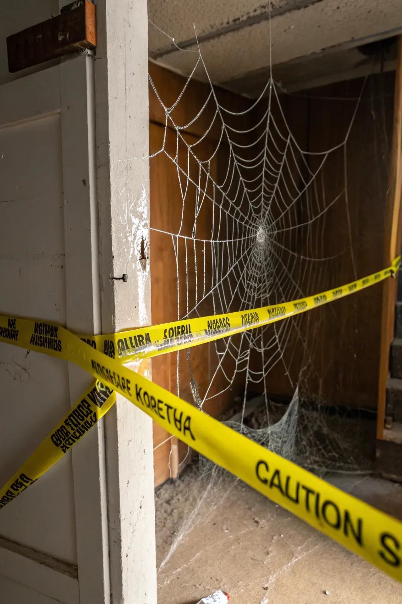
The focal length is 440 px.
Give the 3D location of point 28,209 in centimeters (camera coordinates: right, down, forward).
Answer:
(-44, -24, 111)

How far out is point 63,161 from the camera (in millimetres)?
1010

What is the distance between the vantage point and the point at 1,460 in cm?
126

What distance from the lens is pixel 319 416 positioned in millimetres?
3387

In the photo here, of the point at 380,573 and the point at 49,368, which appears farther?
the point at 380,573

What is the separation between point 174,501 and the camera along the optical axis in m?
2.45

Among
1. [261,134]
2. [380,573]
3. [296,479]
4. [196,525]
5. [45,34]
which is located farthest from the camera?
[261,134]

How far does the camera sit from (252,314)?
4.94 ft

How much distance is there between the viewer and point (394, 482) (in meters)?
2.57

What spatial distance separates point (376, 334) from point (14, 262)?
111 inches

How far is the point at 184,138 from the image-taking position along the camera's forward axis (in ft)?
8.29

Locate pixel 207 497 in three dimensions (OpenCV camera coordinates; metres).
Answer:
(0.04, 1.11, 2.50)

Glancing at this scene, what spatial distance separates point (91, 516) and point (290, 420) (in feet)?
7.42

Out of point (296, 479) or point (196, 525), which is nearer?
point (296, 479)

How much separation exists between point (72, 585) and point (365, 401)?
2738 millimetres

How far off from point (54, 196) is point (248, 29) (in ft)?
4.95

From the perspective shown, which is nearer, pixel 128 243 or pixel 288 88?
pixel 128 243

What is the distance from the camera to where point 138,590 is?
3.66 feet

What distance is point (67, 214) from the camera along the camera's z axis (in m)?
1.02

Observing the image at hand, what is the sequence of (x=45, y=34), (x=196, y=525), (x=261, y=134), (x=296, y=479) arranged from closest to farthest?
(x=296, y=479) → (x=45, y=34) → (x=196, y=525) → (x=261, y=134)

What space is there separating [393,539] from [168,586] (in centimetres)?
165

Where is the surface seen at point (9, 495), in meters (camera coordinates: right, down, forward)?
(-0.51, 0.51, 1.18)

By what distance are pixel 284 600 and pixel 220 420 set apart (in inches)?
54.9
